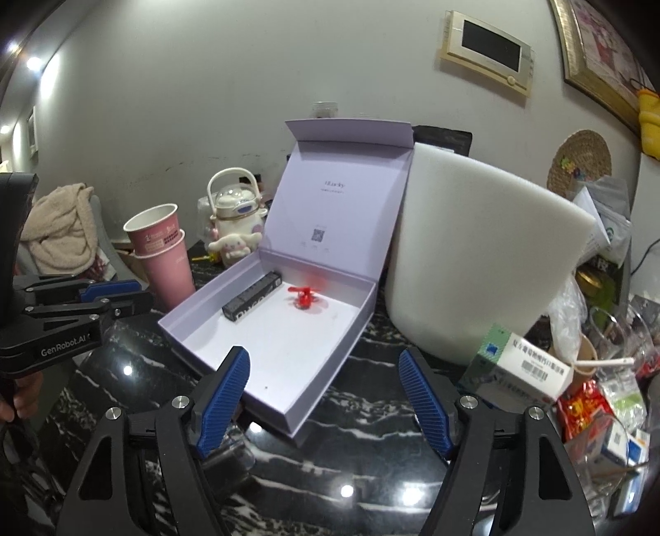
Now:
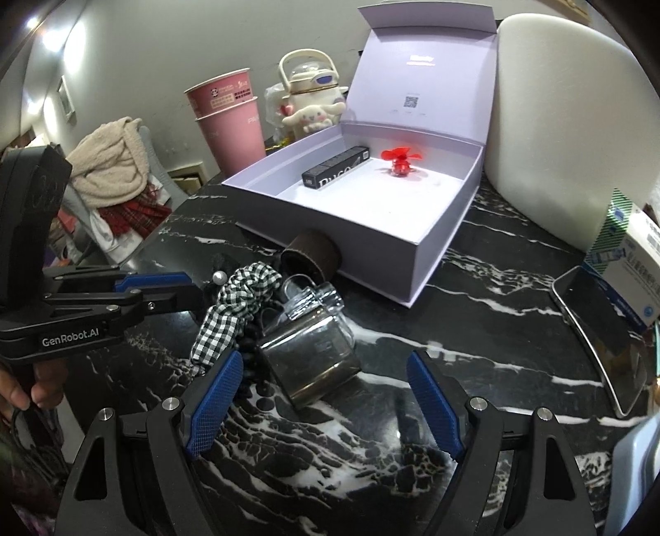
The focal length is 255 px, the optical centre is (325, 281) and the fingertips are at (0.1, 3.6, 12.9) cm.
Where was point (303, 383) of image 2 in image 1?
[221, 488]
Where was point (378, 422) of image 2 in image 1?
[271, 508]
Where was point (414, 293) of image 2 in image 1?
[295, 428]
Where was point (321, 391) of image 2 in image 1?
[235, 490]
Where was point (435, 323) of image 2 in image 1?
[310, 448]
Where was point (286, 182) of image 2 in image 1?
[208, 314]
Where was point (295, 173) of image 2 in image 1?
[216, 304]
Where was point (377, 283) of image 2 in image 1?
[270, 420]
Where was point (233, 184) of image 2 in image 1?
[162, 324]
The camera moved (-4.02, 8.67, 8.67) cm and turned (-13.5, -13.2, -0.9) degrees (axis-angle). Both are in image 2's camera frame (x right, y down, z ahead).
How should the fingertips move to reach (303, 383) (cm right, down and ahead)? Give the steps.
Match in image 1: (221, 488)
Lens distortion: too large to triangulate
Depth ≈ 12.1 cm
Right of the camera ≈ -1.1 cm
Down from the camera ≈ 5.2 cm
From the fingertips = (right, down, depth) - fingertips = (-1.1, 5.2, 12.1) - (0.1, 3.6, 12.9) = (-1.2, 1.6, -0.8) cm
If I closed now, would that point be between the fingertips? maybe
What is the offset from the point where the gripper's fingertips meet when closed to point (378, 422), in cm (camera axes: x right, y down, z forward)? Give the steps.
Match in image 1: (271, 508)
Lens distortion: too large to triangulate
Depth ≈ 12.9 cm
Right of the camera ≈ 3.1 cm
Down from the camera ≈ 8.2 cm
From the fingertips = (right, down, depth) - fingertips = (3.1, 8.2, 12.9) - (0.1, 3.6, 12.9) = (3.0, 4.6, 0.0) cm
If I closed now, would that point be between the fingertips? no
